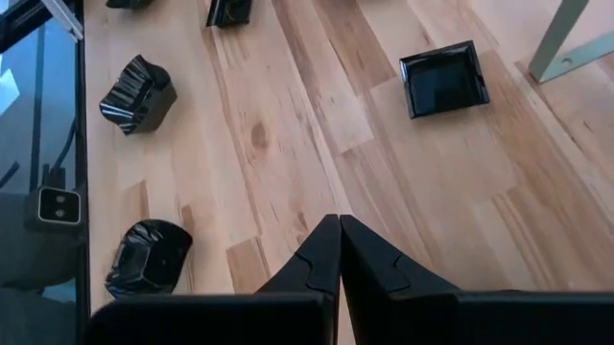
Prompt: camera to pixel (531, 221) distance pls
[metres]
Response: approximately 0.228 metres

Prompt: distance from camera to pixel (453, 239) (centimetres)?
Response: approximately 24.3 centimetres

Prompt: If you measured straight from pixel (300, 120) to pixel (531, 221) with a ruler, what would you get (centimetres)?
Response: approximately 21.7 centimetres

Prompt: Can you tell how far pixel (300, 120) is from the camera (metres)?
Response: approximately 0.322 metres

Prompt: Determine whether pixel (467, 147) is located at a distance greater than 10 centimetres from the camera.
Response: yes

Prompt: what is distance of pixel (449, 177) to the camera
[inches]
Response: approximately 10.1 inches

